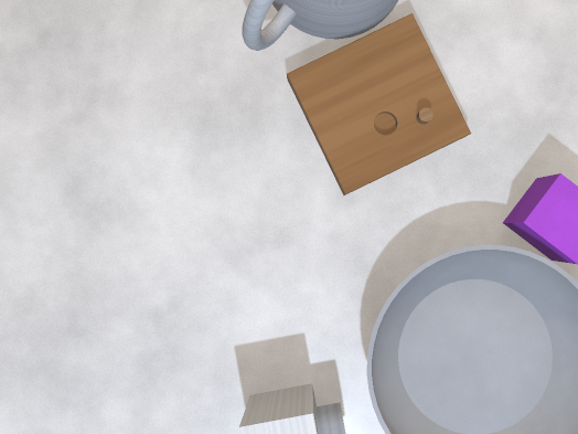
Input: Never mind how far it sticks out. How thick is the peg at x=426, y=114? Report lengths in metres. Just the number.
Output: 0.008
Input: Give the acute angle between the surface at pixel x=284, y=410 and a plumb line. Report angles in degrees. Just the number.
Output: 0
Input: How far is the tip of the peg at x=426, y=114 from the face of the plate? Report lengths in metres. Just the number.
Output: 0.009
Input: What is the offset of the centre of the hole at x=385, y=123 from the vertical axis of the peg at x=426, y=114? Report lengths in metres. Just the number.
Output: 0.023
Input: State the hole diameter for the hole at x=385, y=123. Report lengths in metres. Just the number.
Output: 0.014
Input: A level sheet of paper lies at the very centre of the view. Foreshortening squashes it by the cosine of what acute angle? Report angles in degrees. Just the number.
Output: 2
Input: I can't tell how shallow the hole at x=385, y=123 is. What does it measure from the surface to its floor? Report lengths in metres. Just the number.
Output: 0.006
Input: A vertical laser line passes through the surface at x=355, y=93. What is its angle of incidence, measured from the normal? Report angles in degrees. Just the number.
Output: 0
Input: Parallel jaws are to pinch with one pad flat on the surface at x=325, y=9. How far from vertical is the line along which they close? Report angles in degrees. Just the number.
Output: 90
